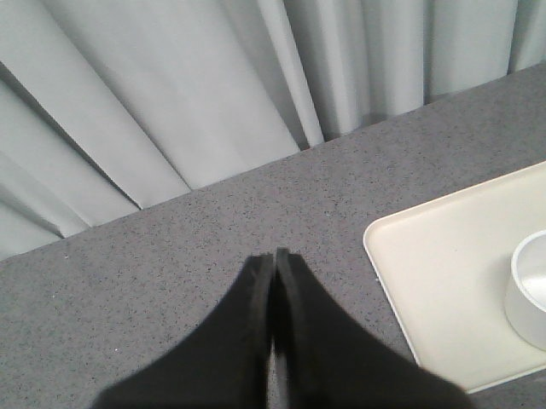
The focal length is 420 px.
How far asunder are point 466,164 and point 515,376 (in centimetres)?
28.0

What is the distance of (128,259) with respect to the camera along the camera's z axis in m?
0.634

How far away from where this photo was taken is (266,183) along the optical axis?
0.660 m

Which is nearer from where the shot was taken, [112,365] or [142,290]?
[112,365]

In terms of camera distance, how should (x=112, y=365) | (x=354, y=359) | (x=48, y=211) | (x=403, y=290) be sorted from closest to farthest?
(x=354, y=359) < (x=403, y=290) < (x=112, y=365) < (x=48, y=211)

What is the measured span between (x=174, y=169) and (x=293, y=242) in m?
0.229

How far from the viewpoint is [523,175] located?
0.536m

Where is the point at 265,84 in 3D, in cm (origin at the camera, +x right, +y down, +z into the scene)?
(-1.1, -14.5, 60.4)

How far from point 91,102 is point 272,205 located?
0.281m

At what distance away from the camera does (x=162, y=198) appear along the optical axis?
0.688 metres

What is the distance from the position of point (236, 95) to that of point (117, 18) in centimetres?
17.3

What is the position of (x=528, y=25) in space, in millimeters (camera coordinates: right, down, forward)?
(375, -235, 619)

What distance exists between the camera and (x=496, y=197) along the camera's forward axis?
20.88 inches

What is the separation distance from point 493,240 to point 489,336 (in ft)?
0.381

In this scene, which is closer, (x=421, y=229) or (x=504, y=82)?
(x=421, y=229)

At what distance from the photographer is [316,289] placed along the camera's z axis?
9.5 centimetres

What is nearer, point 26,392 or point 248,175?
point 26,392

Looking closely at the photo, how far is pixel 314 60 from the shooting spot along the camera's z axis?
604 millimetres

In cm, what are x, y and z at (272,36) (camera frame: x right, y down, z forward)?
(-0.1, -19.2, 53.9)

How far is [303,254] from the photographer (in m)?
0.561

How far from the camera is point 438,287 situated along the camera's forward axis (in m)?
0.481

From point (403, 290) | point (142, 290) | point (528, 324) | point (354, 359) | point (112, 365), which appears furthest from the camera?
point (142, 290)

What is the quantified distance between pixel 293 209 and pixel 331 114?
17.6cm
